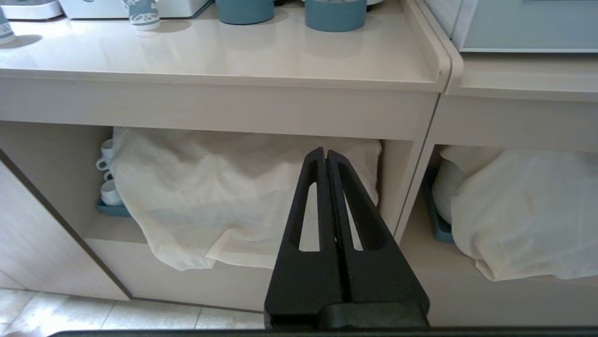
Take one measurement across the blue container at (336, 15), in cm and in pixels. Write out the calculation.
True size ≈ 11.3 cm
Endpoints: (305, 15), (365, 15)
Apparent size = 365 - 305 = 60 px
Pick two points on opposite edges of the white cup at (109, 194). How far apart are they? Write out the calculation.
True size ≈ 7.3 cm
Endpoints: (104, 182), (114, 206)
Apparent size = sqrt((114 - 104)^2 + (206 - 182)^2) = 26 px
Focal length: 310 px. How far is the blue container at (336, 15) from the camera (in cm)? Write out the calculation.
Depth = focal length * true size / apparent size = 310 * 11.3 / 60 = 58.4 cm
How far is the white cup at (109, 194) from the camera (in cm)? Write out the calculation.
Depth = focal length * true size / apparent size = 310 * 7.3 / 26 = 87.0 cm
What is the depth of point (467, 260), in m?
0.762
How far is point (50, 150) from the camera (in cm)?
72.6
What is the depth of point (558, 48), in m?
0.446
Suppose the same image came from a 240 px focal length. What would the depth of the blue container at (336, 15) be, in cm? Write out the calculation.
Depth = focal length * true size / apparent size = 240 * 11.3 / 60 = 45.2 cm
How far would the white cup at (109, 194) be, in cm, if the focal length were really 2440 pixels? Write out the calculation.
Depth = focal length * true size / apparent size = 2440 * 7.3 / 26 = 685.1 cm
